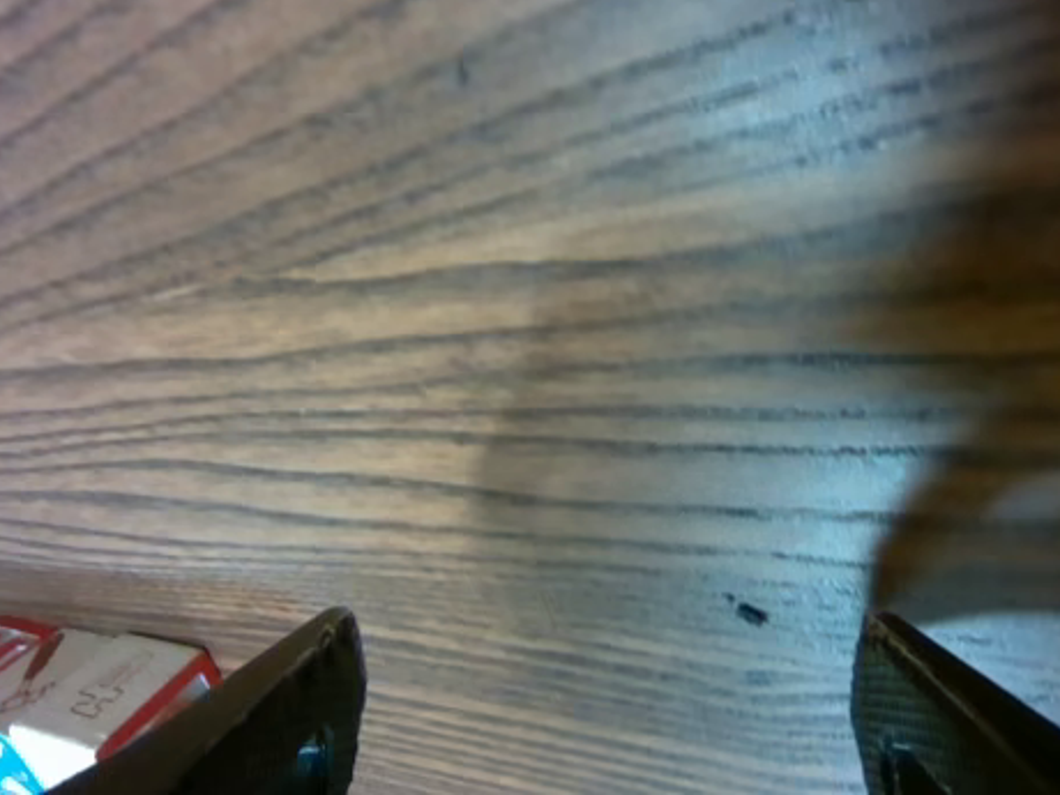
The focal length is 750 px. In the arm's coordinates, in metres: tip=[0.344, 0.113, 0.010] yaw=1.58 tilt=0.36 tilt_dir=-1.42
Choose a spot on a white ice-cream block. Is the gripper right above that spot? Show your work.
White ice-cream block: at (141, 676)
Going straight down, the gripper lands at: (649, 554)
Gap right in the picture ≈ -0.118 m
Gap up in the picture ≈ -0.065 m
Picture right, in the arm's axes = (cos(yaw), sin(yaw)) = (cos(1.58), sin(1.58)) = (-0.009, 1.000)
Picture up, in the arm's axes = (-sin(yaw), cos(yaw)) = (-1.000, -0.009)
Move = gap right * picture right + gap up * picture up = -0.118 * (-0.009, 1.000) + (-0.065) * (-1.000, -0.009) = (0.066, -0.117) m
Target = tip + move = (0.344, 0.113) + (0.066, -0.117) = (0.410, -0.004) m
Length of the move = sqrt(0.066^2 + (-0.117)^2) = 0.134 m
Lined up (within 0.02 m)? 0.134 >= 0.02, so no
